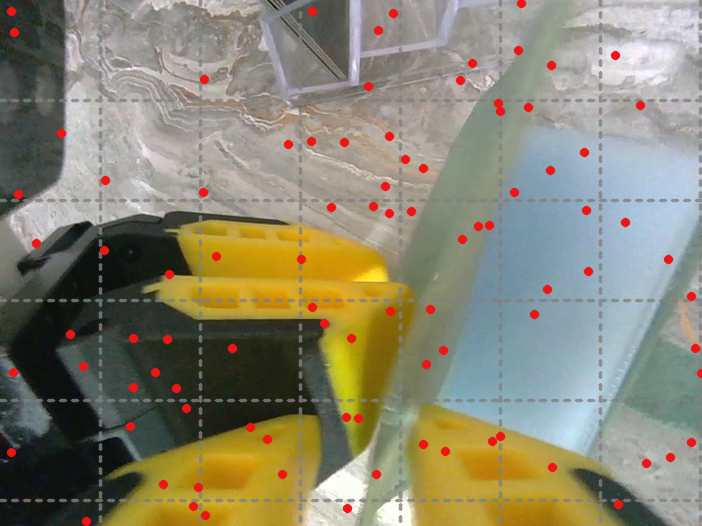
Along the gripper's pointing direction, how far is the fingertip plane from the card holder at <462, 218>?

Around 6.2 cm

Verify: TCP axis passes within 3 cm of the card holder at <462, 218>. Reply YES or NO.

NO

